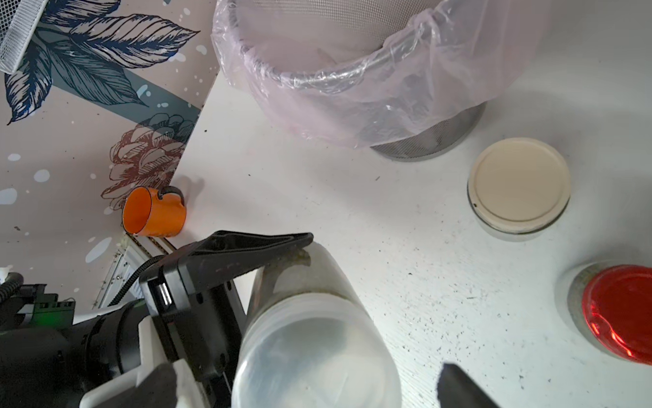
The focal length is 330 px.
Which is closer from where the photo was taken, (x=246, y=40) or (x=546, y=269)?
(x=246, y=40)

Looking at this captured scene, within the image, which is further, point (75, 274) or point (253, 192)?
point (75, 274)

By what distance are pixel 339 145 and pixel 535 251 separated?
0.260m

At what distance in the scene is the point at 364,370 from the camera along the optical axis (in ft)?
0.422

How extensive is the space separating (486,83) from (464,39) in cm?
7.1

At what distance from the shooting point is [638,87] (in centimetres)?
37.8

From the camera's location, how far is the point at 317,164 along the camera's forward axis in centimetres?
54.1

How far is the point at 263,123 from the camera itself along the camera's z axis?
608 mm

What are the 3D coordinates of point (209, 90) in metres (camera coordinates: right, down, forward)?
(-0.281, -0.255, 0.764)

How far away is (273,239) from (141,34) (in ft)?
1.966

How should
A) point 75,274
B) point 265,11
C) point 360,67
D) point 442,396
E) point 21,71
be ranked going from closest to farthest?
point 442,396
point 360,67
point 265,11
point 21,71
point 75,274

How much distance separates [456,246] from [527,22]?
0.250 m

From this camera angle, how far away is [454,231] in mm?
435

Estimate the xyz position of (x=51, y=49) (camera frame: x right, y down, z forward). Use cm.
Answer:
(-45.5, -23.9, 50.4)

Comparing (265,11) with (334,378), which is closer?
(334,378)

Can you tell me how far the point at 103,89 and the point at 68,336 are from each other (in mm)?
542

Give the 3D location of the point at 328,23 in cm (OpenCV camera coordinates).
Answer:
(0.2, -20.9, 40.2)

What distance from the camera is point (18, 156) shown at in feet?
1.717

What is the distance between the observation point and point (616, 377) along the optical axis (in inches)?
13.73

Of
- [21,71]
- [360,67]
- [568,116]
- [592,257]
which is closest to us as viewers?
[360,67]

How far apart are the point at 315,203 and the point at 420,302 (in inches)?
8.11

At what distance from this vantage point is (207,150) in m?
0.662

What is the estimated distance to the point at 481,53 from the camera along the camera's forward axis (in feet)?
0.748
